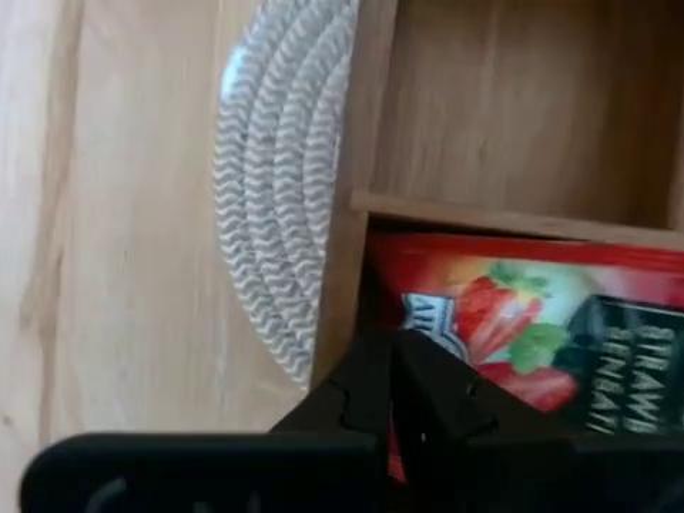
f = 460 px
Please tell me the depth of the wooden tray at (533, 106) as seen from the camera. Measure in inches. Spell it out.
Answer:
five inches
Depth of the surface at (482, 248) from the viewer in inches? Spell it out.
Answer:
four inches
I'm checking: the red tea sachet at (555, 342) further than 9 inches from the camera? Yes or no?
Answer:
no
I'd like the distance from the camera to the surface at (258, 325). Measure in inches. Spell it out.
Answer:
six inches
